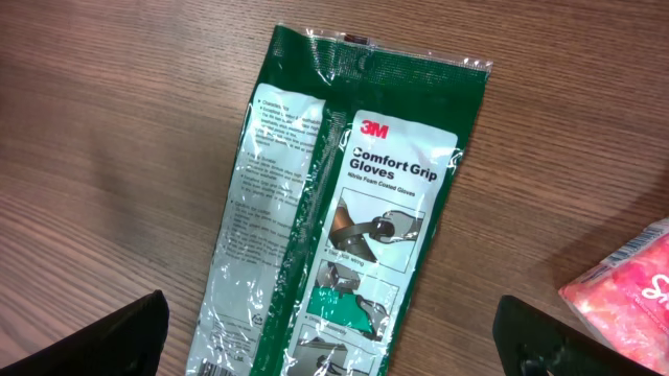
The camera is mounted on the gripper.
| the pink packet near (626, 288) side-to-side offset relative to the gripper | Right: 140mm. |
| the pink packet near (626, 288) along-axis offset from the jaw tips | 55mm. |
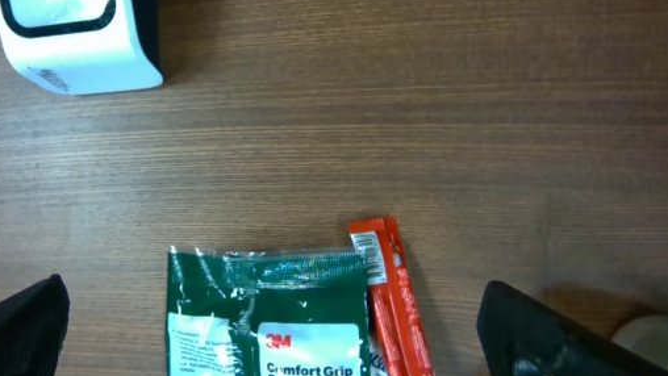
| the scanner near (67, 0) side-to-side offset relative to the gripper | Left: 122mm. |
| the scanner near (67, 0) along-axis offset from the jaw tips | 188mm. |
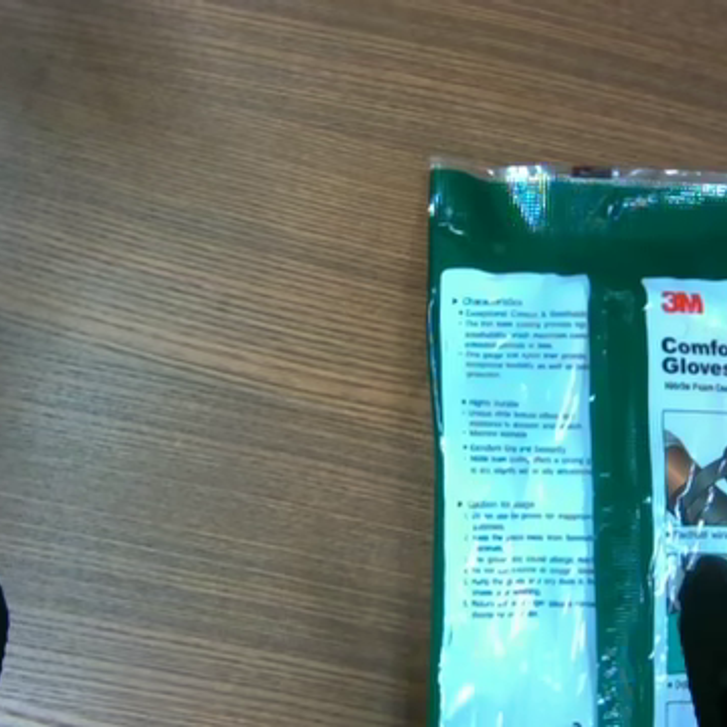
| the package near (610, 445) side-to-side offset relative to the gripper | Right: 89mm. |
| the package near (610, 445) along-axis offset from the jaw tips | 116mm. |
